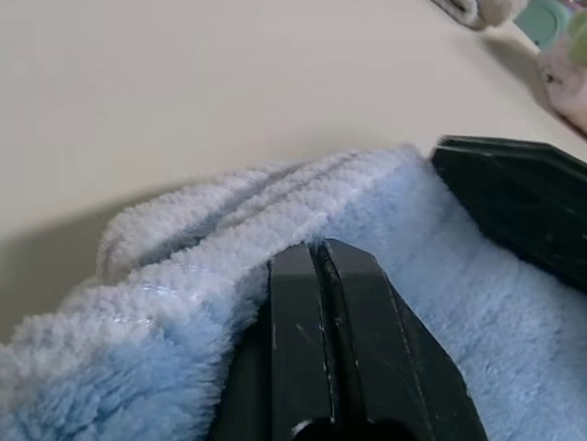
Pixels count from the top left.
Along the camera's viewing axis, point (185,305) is 6.9 centimeters out.
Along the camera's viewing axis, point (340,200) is 11.5 centimeters out.
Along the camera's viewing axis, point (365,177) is 12.5 centimeters out.
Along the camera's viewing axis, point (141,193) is 11.4 centimeters out.
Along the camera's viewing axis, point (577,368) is 12.1 centimeters out.
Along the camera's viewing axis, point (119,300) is 6.7 centimeters out.
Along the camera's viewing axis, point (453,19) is 45.0 centimeters out.
